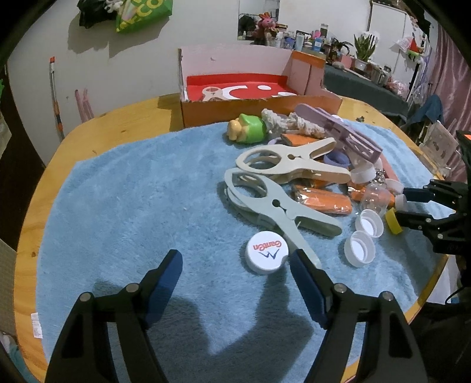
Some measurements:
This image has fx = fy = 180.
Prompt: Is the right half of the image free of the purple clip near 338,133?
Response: no

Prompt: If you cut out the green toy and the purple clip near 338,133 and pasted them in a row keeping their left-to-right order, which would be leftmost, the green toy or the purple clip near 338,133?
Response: the green toy

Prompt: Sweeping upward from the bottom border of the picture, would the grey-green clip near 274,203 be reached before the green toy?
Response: yes

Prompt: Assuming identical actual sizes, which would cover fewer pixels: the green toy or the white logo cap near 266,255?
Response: the green toy

